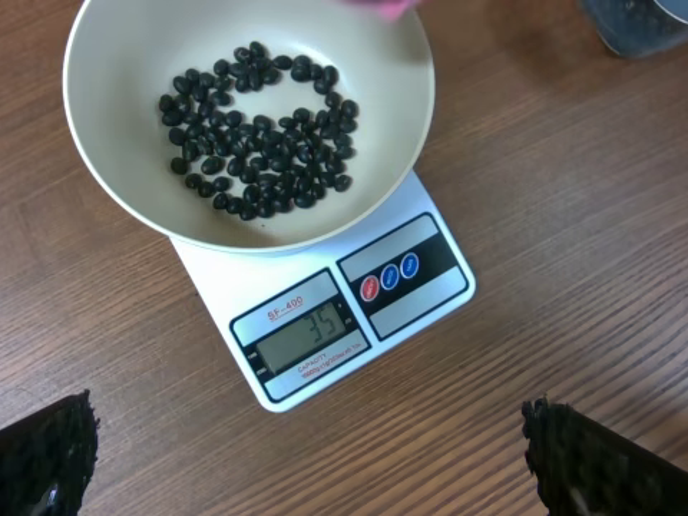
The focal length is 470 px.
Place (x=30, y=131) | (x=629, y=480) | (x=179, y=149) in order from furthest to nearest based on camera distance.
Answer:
(x=30, y=131) > (x=179, y=149) > (x=629, y=480)

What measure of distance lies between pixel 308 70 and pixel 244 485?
0.824 feet

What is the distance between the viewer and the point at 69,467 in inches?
3.31

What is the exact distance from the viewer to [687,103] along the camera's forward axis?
1.177 feet

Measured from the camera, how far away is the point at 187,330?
0.939 ft

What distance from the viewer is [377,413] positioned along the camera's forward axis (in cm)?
29.3

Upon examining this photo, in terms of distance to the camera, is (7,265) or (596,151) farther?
(596,151)

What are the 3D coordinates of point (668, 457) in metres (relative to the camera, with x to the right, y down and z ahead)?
(0.212, 0.131, 0.311)

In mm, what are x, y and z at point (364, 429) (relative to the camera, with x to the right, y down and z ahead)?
(13, 107, 290)

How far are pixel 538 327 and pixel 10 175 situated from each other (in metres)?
0.36

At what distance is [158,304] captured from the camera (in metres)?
0.29

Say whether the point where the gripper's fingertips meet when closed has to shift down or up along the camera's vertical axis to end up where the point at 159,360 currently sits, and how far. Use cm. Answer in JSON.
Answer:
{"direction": "down", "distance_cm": 2.9}

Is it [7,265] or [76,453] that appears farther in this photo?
[7,265]

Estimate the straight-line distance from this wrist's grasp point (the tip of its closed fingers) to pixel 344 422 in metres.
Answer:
0.21

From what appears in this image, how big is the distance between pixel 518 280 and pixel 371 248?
10.7 cm

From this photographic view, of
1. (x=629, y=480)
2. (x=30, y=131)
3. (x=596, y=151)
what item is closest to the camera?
(x=629, y=480)

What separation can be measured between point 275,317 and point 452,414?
0.13 m

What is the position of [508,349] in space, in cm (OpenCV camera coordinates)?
(10.7, 6.0, 31.0)

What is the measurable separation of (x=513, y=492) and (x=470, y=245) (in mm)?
159

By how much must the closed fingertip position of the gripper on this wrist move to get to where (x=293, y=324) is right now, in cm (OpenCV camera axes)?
(-2.5, 0.6, 18.2)

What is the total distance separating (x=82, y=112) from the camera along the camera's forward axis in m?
0.20

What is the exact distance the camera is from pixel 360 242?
0.28 metres

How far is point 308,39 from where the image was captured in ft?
0.92

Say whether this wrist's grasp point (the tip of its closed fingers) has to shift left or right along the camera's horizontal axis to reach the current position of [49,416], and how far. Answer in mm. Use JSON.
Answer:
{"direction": "left", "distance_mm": 46}

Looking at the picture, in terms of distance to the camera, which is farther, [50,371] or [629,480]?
[50,371]

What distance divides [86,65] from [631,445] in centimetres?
24.6

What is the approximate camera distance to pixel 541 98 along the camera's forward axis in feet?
1.13
